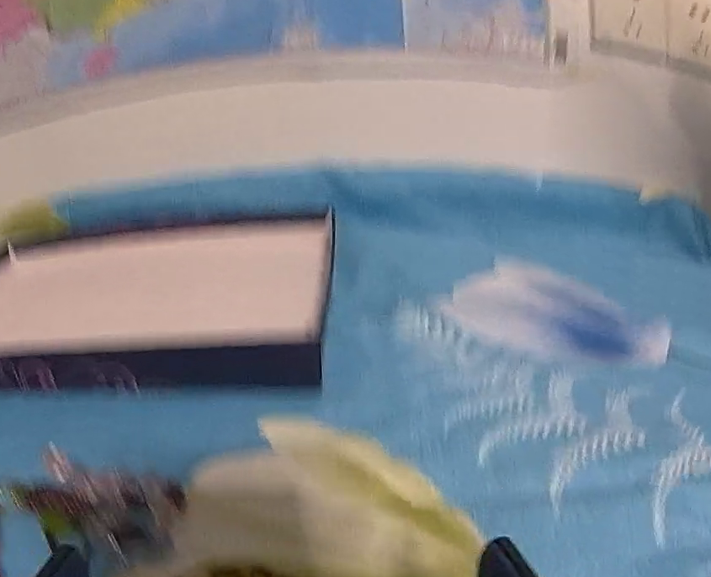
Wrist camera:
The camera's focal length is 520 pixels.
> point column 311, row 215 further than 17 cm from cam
yes
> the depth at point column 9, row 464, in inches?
It's 7.6 in away.
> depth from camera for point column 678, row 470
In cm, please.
Around 18.6 cm.
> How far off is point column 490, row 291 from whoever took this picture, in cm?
Looks like 33.8 cm.
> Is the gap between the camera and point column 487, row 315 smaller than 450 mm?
yes
